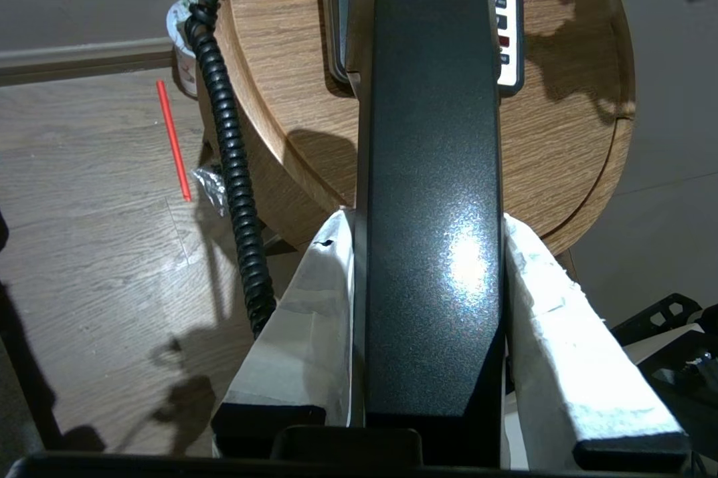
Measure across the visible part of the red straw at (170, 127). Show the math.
Real size ≈ 24.0 cm
Endpoints: (159, 80), (187, 201)
Size in the image = √((187 - 159)² + (201 - 80)²) = 124 px
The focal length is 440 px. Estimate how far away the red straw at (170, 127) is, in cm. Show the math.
Depth = focal length · real size / size in the image = 440 · 24.0 / 124 = 85.2 cm
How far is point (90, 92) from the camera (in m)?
0.777
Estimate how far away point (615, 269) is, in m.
1.107
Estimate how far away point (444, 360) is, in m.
0.091
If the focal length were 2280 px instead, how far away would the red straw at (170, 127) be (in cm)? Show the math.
Depth = focal length · real size / size in the image = 2280 · 24.0 / 124 = 441.3 cm
